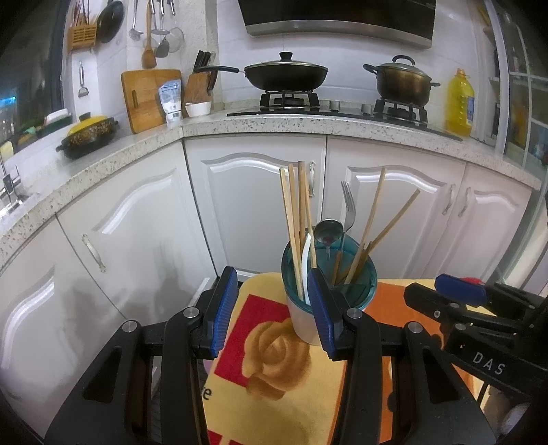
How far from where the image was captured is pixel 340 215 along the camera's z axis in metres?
0.628

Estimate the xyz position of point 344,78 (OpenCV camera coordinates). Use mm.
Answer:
(365, -722, 820)

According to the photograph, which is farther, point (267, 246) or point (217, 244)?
point (217, 244)

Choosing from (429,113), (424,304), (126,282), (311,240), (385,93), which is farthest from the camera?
(429,113)

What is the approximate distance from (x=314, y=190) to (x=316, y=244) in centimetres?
34.4

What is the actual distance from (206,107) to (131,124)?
323 mm

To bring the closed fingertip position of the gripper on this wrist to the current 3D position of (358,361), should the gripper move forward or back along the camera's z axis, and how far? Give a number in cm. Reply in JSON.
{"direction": "back", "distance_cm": 7.9}

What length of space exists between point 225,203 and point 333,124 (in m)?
0.442

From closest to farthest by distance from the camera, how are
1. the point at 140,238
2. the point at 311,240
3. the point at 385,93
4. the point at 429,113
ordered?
1. the point at 311,240
2. the point at 140,238
3. the point at 385,93
4. the point at 429,113

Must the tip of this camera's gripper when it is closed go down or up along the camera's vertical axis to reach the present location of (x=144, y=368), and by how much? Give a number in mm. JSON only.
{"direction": "down", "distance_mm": 20}

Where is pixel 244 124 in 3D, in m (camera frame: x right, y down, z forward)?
(-0.072, -0.267, 0.521)

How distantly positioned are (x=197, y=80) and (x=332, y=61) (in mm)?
658

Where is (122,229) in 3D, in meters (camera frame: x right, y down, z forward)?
(-0.373, 0.014, 0.434)

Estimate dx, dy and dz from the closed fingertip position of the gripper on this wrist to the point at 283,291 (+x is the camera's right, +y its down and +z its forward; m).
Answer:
(0.023, 0.088, 0.242)

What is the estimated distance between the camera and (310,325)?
0.757 feet

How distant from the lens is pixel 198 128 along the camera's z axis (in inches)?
21.96

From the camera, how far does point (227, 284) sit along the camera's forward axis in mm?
103

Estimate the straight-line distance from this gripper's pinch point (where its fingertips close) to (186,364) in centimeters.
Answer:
8.3

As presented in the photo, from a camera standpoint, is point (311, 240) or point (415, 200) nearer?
point (311, 240)

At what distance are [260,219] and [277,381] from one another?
0.542 metres

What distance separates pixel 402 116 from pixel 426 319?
0.680 metres

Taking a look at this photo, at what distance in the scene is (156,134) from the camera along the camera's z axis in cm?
47.4

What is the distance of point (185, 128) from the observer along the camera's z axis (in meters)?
0.566

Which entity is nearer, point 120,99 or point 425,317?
point 425,317

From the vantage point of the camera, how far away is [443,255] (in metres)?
0.589

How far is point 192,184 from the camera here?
71.2cm

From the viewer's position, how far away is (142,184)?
19.14 inches
